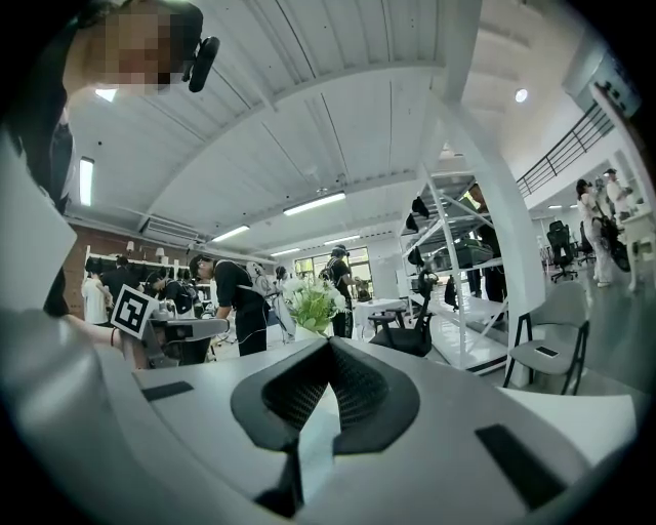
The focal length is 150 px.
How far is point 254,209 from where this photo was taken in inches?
122.67

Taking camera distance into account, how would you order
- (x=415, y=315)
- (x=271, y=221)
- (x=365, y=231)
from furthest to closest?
(x=365, y=231)
(x=271, y=221)
(x=415, y=315)

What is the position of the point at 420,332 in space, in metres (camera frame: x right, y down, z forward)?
(0.831, 0.642, 1.221)

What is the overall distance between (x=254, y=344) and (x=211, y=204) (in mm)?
2883

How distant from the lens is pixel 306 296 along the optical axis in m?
0.381

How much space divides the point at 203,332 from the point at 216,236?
426.0 centimetres

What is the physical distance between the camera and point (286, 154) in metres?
1.884

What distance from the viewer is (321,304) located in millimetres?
377

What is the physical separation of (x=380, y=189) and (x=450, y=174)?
1.769m

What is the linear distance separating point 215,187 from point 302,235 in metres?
2.854

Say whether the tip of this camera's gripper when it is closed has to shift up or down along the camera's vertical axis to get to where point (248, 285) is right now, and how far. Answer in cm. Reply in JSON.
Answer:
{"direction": "down", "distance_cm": 15.0}

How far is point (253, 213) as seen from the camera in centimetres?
326.9

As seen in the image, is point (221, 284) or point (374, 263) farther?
point (374, 263)

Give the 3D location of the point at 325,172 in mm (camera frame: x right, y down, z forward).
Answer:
(-64, -1491, 2381)

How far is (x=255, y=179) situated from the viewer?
7.407 ft

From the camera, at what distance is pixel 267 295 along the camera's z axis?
4.299 feet

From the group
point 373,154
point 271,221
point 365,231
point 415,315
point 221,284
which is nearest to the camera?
point 221,284

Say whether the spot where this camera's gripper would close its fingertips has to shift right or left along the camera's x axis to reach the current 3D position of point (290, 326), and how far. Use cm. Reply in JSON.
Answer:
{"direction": "left", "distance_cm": 35.0}

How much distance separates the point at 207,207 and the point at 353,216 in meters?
3.526

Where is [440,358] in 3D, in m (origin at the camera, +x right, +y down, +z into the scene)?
(1.223, 1.063, 1.333)

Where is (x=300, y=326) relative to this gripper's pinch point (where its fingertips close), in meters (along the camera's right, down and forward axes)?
(-0.063, 0.107, 0.258)

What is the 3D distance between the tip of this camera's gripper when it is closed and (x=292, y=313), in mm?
303

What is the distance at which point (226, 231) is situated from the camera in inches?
137.82

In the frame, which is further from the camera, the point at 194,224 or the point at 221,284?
the point at 194,224

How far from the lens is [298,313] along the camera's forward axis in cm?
37.8

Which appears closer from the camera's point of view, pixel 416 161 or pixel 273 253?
pixel 416 161

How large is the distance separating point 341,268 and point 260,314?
4.120ft
